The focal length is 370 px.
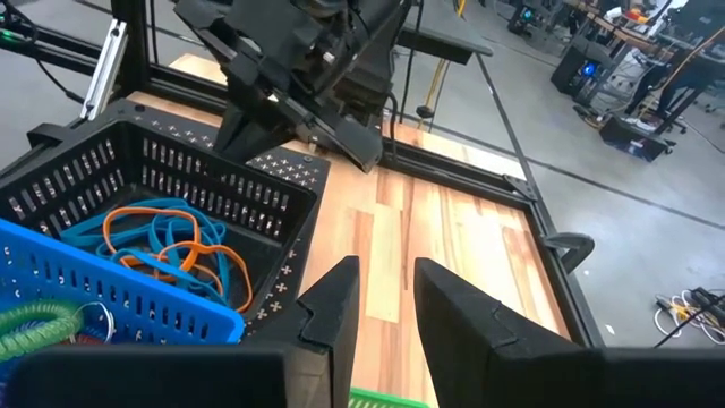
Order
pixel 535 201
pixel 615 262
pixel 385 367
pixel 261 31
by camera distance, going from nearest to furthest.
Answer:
pixel 261 31, pixel 385 367, pixel 535 201, pixel 615 262

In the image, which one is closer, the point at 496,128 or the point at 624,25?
the point at 496,128

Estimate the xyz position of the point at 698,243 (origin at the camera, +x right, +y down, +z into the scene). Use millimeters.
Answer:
(2889, 313, 3108)

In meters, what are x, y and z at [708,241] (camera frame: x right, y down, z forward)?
(3.044, 0.310, 3.180)

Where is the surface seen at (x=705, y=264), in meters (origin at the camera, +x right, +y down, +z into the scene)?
(2.729, 0.460, 2.880)

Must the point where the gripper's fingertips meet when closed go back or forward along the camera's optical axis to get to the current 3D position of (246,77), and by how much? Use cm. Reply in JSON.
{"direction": "forward", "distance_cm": 14.9}

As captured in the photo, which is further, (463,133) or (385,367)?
(463,133)

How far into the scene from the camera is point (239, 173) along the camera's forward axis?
0.320m

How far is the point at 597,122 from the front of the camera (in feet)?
14.607

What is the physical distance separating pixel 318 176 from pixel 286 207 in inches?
2.27

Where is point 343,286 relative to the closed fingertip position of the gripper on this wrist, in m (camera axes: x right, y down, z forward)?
(-0.014, -0.001, -0.027)

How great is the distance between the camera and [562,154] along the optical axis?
3551mm

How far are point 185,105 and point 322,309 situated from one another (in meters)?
0.653

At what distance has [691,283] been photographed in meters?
2.606

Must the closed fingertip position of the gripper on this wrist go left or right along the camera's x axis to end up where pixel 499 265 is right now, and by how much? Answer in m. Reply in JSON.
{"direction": "right", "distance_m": 0.205}

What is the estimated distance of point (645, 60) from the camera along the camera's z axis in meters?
4.341

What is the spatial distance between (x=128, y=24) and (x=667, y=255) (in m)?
3.590

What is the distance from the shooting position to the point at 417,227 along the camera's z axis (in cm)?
57.8

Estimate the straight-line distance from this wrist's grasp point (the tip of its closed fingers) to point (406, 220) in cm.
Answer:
47.5

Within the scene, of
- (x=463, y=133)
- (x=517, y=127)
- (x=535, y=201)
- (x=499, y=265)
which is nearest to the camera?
(x=499, y=265)

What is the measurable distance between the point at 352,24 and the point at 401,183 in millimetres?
402

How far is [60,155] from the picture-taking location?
0.277 m

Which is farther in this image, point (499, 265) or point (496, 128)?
point (496, 128)

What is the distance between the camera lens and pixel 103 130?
0.309 m

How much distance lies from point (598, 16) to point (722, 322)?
394.0 cm

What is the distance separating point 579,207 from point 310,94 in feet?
10.441

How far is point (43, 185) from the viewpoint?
26.9 cm
